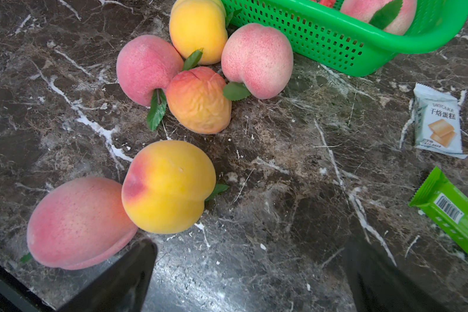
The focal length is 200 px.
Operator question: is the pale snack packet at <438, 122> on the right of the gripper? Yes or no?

Yes.

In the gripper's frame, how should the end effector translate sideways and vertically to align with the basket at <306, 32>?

Go 62 mm to the right and 84 mm up.

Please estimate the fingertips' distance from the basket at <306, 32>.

It's 220 mm.

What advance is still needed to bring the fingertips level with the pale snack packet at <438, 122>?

Close to 157 mm.

